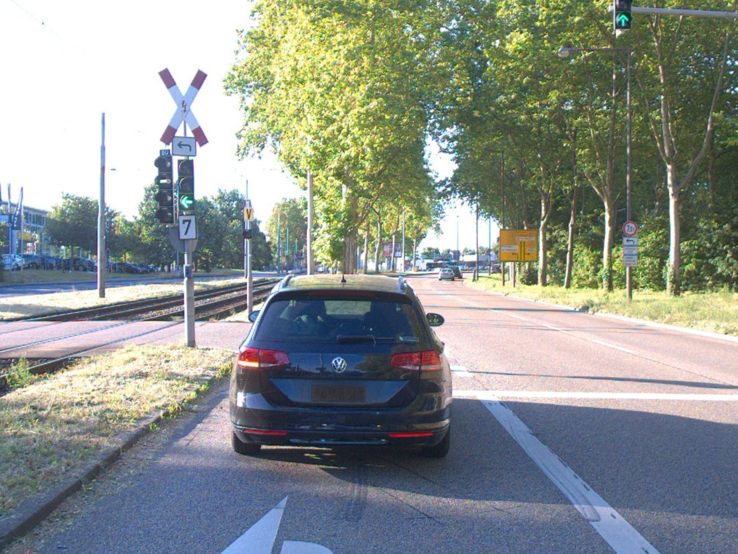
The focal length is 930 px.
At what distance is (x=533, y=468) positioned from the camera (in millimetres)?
7310

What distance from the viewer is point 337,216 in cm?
4137

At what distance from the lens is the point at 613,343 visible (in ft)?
65.6

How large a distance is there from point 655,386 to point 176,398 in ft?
21.3

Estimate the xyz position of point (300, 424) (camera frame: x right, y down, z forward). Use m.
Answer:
(-0.49, 1.01, 6.66)

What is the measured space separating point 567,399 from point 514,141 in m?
67.6

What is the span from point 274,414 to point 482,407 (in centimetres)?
425

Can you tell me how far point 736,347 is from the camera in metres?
19.8

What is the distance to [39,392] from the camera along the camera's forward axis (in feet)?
33.8

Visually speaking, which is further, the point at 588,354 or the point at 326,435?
the point at 588,354

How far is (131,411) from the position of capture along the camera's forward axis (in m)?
8.90

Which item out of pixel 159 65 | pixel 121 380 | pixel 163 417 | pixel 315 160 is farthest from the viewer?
pixel 315 160

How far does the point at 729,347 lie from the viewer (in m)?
19.8

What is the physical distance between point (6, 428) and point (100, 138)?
36.5m

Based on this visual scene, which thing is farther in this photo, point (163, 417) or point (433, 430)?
point (163, 417)

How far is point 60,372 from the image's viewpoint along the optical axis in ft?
42.1

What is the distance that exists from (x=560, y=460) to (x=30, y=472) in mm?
4077

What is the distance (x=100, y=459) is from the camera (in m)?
7.05

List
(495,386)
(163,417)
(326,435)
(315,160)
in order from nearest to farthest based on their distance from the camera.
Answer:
(326,435), (163,417), (495,386), (315,160)

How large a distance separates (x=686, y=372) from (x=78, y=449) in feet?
33.5

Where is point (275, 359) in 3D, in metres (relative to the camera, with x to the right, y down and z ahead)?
(-0.68, 0.57, 6.76)

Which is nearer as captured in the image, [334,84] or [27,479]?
[27,479]

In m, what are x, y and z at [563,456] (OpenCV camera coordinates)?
(1.63, 1.43, 7.77)
